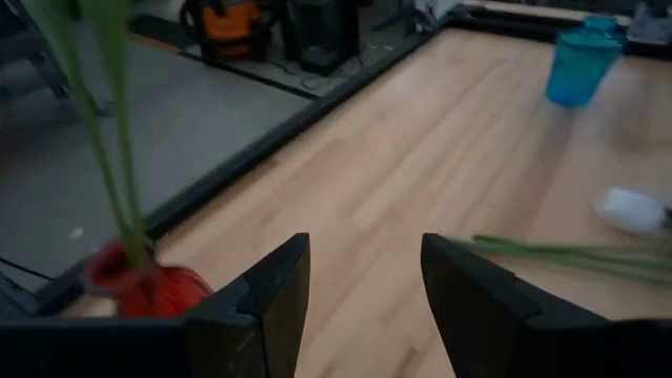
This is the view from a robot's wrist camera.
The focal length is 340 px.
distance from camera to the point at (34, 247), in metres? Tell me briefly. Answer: 1.45 m, roughly.
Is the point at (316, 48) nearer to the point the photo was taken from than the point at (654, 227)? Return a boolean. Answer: false
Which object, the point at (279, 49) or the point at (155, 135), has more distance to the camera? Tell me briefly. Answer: Probably the point at (279, 49).
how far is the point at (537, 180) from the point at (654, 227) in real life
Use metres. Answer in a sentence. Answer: That's roughly 0.10 m.
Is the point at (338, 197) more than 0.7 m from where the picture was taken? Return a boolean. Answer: false
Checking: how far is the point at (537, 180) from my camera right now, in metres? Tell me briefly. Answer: 0.34 m.
